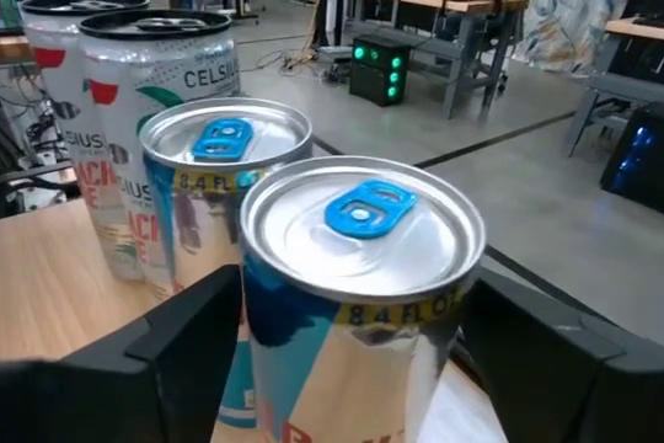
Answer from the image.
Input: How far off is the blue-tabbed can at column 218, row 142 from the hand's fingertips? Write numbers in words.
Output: Five centimetres
